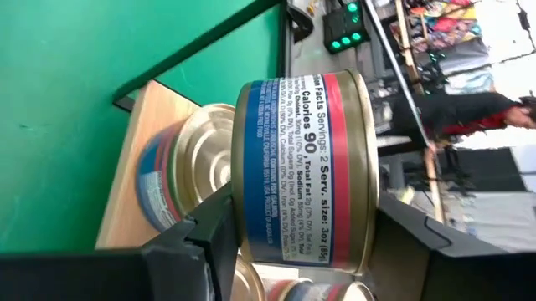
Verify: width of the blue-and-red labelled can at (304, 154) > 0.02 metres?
Yes
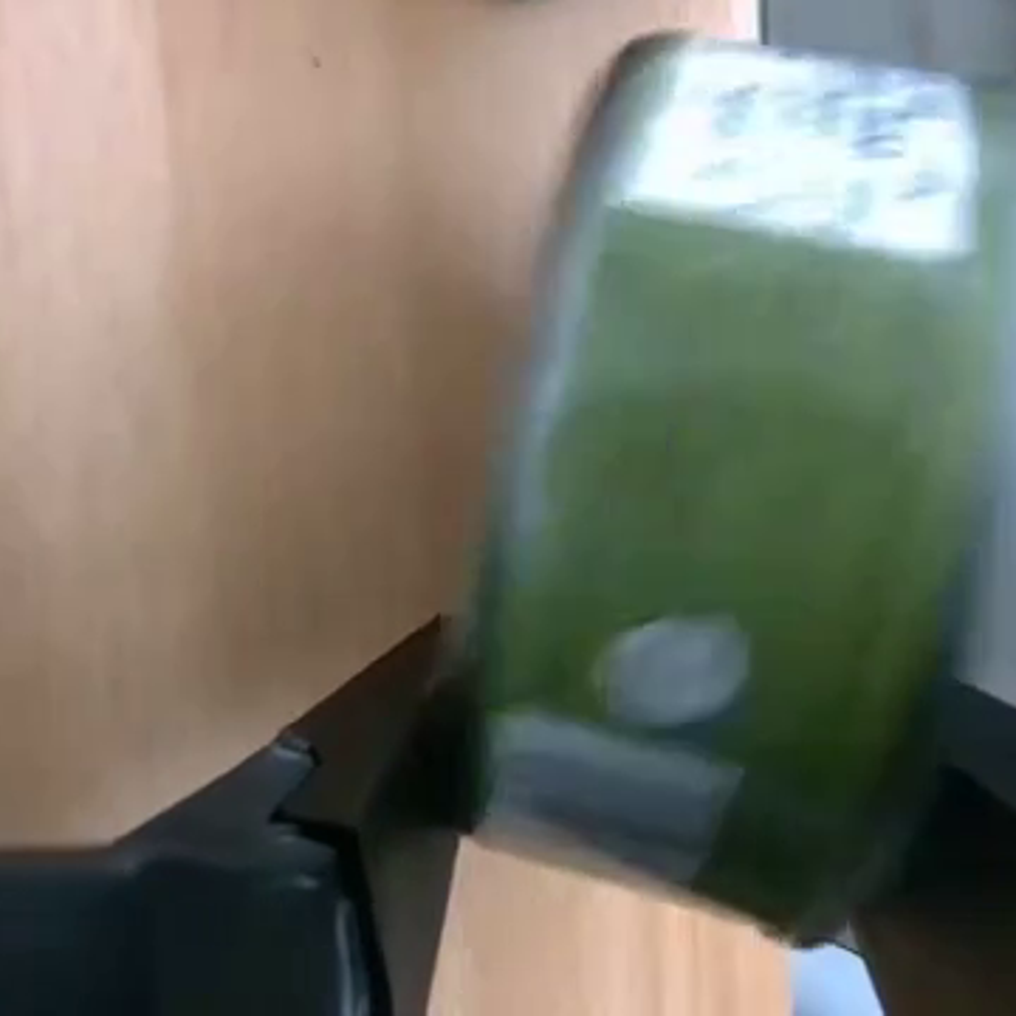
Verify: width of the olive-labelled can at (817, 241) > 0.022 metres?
Yes
